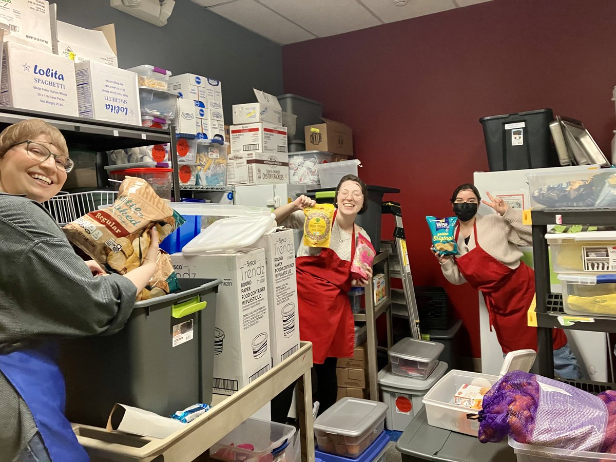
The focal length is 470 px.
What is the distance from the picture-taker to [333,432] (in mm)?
2289

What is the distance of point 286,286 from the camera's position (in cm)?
143

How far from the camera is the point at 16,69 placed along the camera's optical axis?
176 cm

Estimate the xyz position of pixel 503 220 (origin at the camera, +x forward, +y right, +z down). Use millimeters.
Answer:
(2988, 1251, -67)

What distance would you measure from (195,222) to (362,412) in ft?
5.15

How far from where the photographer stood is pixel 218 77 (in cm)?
387

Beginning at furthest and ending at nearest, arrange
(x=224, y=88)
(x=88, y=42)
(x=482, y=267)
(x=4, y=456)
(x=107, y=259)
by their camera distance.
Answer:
1. (x=224, y=88)
2. (x=482, y=267)
3. (x=88, y=42)
4. (x=107, y=259)
5. (x=4, y=456)

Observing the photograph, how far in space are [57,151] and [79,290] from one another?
483mm

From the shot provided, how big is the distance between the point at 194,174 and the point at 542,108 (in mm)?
2726

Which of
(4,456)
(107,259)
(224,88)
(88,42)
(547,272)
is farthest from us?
(224,88)

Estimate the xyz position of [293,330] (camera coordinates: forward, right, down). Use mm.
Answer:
(1472, -45, 315)

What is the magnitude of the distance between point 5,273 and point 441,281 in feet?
12.0

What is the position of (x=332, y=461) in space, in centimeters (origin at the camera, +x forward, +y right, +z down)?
(229, 12, 113)

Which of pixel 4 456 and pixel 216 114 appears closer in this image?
pixel 4 456

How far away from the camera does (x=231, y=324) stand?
1215 mm

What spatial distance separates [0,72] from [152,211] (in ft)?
3.59

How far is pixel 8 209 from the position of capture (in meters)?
0.87

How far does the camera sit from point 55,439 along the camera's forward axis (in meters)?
0.90

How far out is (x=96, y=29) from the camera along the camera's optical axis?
8.80ft

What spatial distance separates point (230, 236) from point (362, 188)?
166 centimetres

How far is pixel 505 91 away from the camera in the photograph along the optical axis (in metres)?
3.76

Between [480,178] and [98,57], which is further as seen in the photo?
[480,178]

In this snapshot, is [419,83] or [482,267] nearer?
[482,267]
